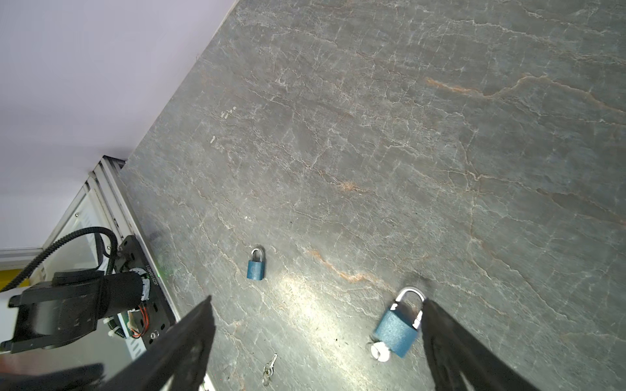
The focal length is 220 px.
If the blue padlock at x=255, y=265 were in the middle of the frame, which direction, right or left, would the camera turn to put the unlocked padlock at x=396, y=333 there instead?
Answer: right
Should a stitched panorama frame go on the right or left edge to reveal more space on the side of the gripper opposite the unlocked padlock at x=396, y=333?
Answer: left
Cropping slivers off the image's lower edge, which object is lost sooner, the blue padlock at x=255, y=265 or the unlocked padlock at x=396, y=333?
Answer: the unlocked padlock
